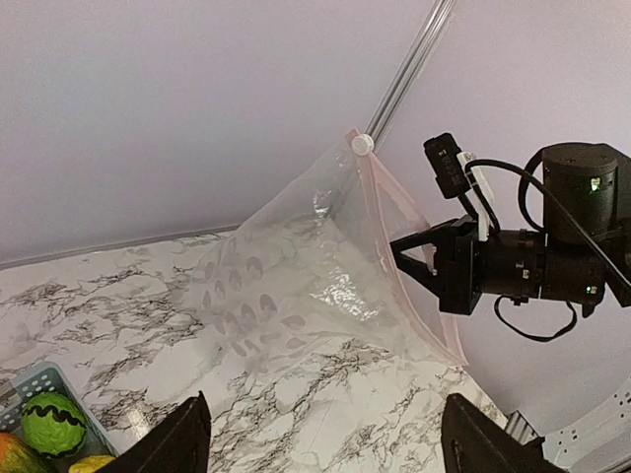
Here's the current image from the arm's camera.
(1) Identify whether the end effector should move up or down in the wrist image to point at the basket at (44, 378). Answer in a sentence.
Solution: Seen from the hand camera, aiming at the basket calls for a shift down.
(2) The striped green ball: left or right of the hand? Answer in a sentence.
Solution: To line up with the striped green ball, the gripper must shift left.
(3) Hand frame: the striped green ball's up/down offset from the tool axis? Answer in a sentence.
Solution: In the wrist camera image, the vertical offset of the striped green ball from the gripper's pointing line is 196 millimeters down.
